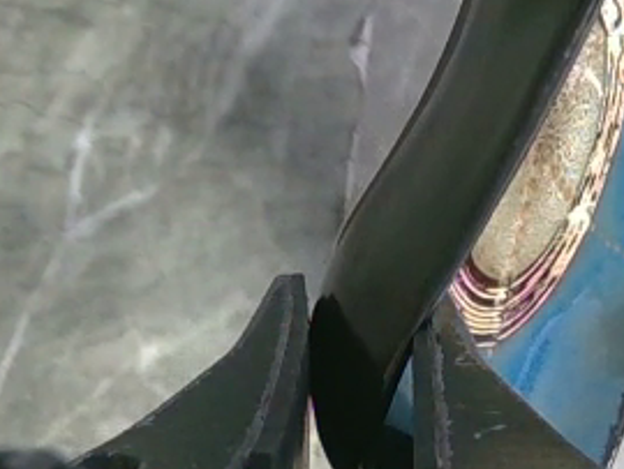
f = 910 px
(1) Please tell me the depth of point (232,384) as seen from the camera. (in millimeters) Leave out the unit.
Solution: 100
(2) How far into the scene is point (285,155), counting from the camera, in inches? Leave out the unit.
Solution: 11.2
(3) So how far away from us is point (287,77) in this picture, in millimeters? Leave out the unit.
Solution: 280
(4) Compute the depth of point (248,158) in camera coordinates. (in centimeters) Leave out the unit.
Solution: 27.3
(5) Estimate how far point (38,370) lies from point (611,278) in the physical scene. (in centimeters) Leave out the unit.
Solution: 15.8
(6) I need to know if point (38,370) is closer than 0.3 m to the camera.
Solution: yes
